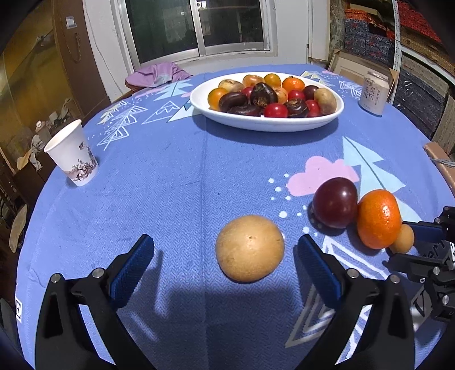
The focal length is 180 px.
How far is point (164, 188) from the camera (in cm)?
17.7
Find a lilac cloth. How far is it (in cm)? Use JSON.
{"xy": [157, 73], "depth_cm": 83.2}
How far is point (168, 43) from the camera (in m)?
0.991
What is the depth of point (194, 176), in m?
0.183
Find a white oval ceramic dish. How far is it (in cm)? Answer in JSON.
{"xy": [267, 120], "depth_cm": 17.3}
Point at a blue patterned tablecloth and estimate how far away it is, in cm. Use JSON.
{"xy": [176, 176], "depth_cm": 18.6}
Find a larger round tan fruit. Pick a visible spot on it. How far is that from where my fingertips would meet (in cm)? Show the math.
Where the fingertips would meet: at (224, 233), depth ≈ 13.1 cm
Larger round tan fruit: at (249, 248), depth ≈ 9.6 cm
Ahead = object depth - fingertip depth = 9.6 - 13.1 = -3.5 cm
Right of the fingertips ≈ 1.5 cm
Down from the fingertips ≈ 0.0 cm
Total distance = √(ahead² + right² + down²) = √((-3.5)² + 1.5² + 0.0²) = 3.8 cm
